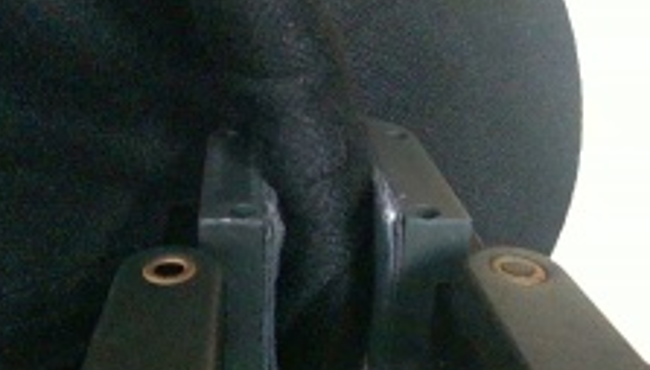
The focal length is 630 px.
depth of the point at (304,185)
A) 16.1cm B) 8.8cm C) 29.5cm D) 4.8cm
B
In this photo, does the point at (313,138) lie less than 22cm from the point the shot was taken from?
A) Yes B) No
A
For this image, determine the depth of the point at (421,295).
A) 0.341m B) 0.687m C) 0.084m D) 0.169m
C
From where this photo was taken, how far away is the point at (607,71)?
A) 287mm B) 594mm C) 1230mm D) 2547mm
A
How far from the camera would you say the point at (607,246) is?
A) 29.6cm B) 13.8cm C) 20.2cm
A
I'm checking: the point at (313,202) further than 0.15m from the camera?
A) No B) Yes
A
